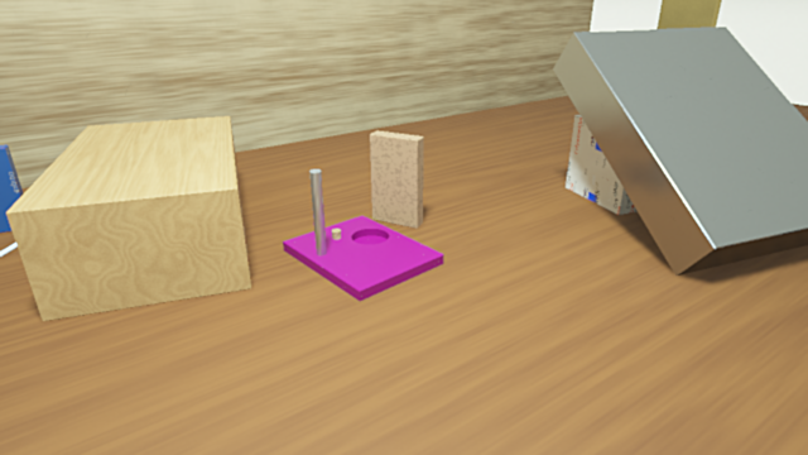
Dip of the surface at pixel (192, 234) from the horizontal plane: 90 deg
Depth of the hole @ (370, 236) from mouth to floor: 0.7 centimeters
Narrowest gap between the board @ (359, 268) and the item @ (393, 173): 1.2 centimeters
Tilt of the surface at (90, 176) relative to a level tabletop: 0 deg
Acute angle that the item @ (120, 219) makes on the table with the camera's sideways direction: 72 deg
